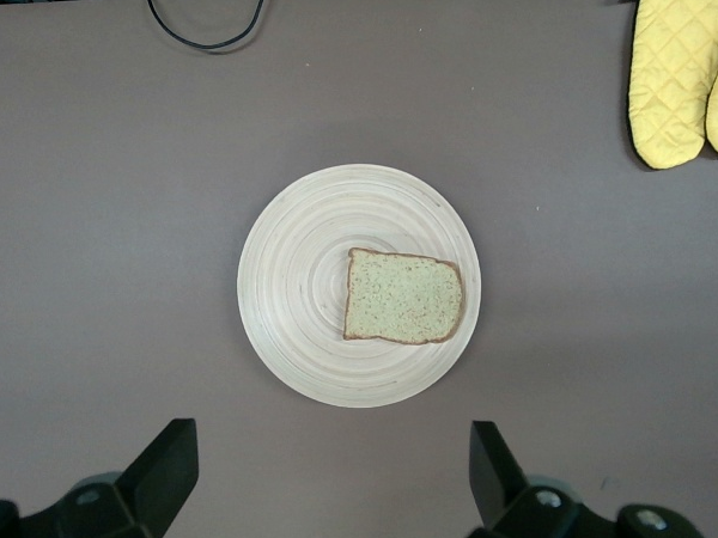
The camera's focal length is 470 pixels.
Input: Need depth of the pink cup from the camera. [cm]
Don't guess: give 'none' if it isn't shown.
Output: none
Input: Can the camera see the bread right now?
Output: Yes
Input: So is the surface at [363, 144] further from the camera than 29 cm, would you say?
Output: Yes
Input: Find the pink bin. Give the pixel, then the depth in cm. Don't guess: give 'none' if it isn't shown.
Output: none
